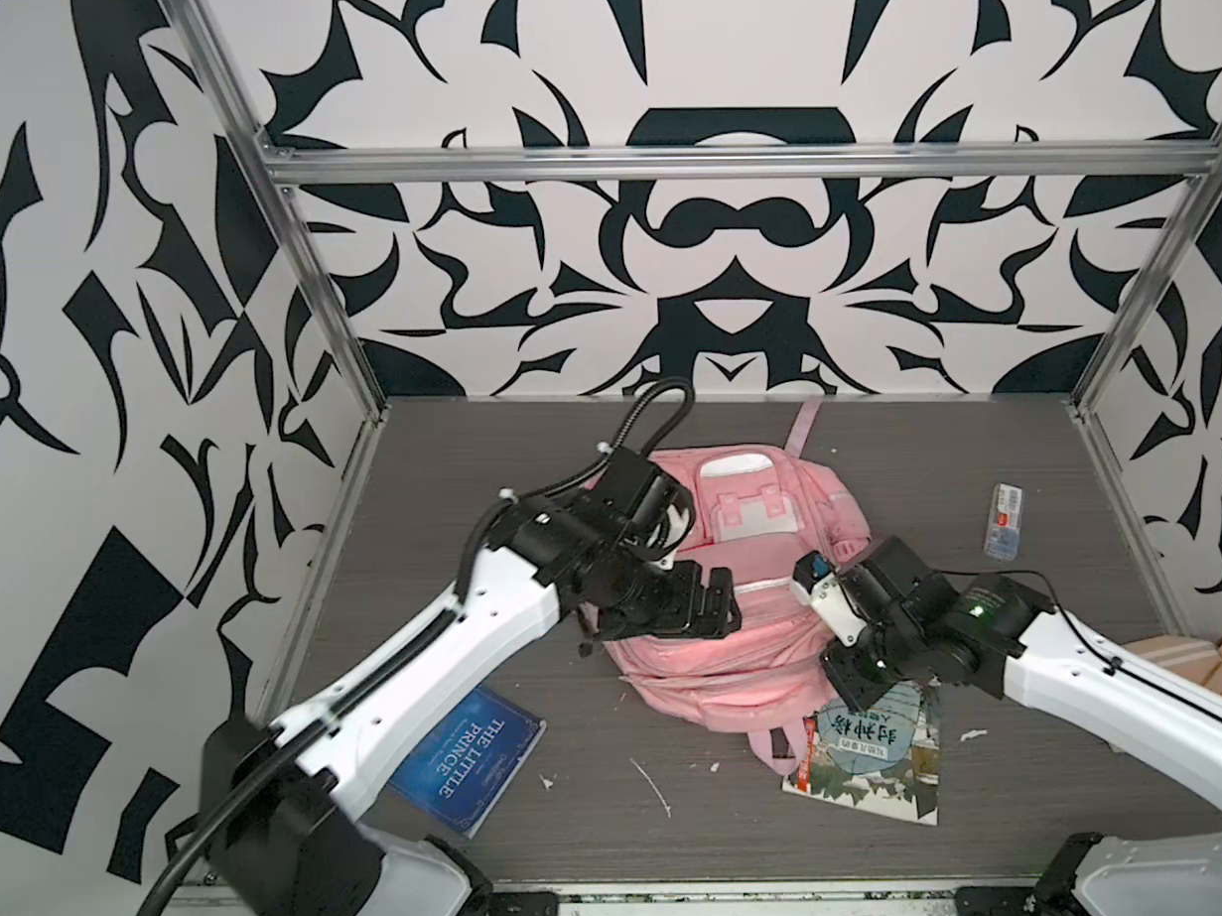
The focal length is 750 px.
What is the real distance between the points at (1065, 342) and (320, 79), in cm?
112.1
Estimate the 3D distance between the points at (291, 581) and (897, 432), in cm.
94.7
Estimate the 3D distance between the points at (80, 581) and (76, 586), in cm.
0.6
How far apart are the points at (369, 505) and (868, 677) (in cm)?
79.8
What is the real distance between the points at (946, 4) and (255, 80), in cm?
81.0
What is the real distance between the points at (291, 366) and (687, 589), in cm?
72.9
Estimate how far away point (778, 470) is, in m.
1.09
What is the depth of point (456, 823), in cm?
81.2
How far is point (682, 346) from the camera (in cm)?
121.0
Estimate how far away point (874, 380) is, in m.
1.27
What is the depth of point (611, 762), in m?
0.88
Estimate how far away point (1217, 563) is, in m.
0.97
